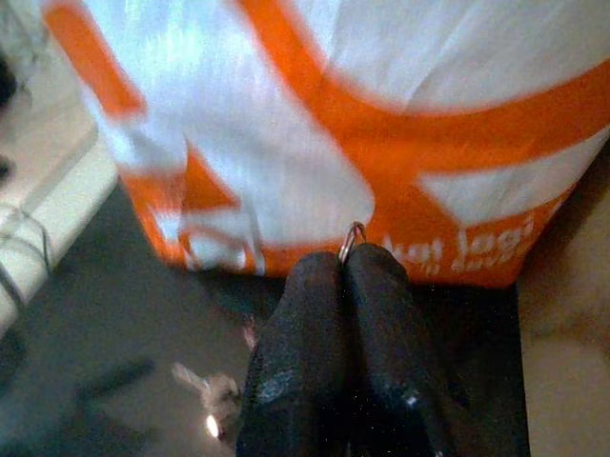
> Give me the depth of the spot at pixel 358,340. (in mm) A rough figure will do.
64 mm
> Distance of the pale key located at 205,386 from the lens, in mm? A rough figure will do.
244 mm
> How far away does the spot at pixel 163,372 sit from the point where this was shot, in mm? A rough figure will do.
253 mm
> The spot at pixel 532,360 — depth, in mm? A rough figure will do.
210 mm
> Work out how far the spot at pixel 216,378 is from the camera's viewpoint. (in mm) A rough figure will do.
245 mm
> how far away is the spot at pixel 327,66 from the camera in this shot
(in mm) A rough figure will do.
133 mm
